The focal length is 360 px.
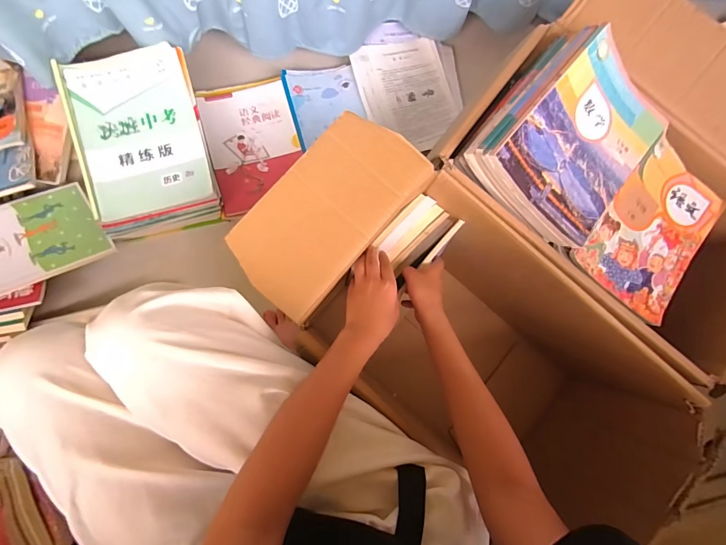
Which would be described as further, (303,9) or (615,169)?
(303,9)

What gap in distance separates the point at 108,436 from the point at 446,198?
0.522m

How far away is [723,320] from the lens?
1.946 feet

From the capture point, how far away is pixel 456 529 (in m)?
0.369

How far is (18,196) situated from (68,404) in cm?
60.0

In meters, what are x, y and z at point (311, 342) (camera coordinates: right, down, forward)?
(-0.068, 0.091, 0.474)

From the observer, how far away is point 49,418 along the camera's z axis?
1.113 ft

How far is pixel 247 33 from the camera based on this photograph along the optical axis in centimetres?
70.9

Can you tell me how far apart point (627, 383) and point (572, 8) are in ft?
1.980

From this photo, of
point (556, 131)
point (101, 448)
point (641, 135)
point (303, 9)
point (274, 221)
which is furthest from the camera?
point (303, 9)

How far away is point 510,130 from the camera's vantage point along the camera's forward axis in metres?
0.481

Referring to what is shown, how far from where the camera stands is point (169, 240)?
74.1 centimetres

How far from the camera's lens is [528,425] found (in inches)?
28.93

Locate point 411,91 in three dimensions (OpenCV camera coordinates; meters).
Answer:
(0.112, -0.415, 0.827)

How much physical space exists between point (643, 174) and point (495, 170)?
28.1cm

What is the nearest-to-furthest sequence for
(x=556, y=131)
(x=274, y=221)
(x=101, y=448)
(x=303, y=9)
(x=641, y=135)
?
(x=101, y=448) → (x=274, y=221) → (x=556, y=131) → (x=641, y=135) → (x=303, y=9)

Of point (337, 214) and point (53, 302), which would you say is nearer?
point (337, 214)

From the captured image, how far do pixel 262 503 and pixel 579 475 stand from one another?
60.2cm

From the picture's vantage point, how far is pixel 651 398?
22.09 inches

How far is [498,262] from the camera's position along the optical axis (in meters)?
0.619

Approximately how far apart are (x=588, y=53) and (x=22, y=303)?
39.04 inches

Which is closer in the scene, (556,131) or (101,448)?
(101,448)

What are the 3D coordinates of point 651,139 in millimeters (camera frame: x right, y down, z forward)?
(449, -207, 561)
